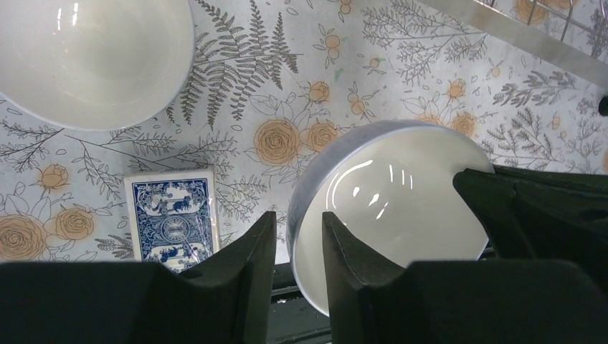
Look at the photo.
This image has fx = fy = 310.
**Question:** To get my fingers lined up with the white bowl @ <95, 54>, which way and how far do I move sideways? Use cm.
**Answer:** left 13.3

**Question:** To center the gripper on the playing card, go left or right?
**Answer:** left

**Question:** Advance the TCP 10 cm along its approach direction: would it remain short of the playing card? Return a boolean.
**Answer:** false

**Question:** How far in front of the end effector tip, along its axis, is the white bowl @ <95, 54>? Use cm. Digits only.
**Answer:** 10.4

